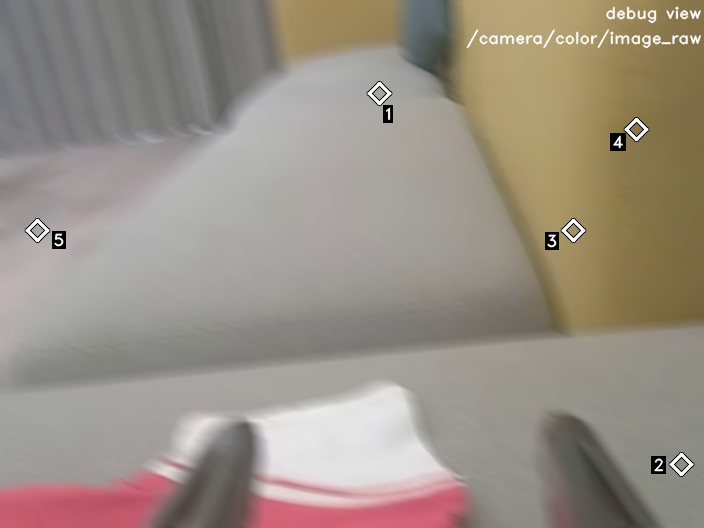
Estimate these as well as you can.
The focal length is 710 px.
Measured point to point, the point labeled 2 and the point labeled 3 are 0.34 m apart.
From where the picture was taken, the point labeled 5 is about 2.44 m away.
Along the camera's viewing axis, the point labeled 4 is 0.54 m out.
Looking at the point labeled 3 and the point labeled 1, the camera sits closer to the point labeled 3.
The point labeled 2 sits 0.32 m from the camera.
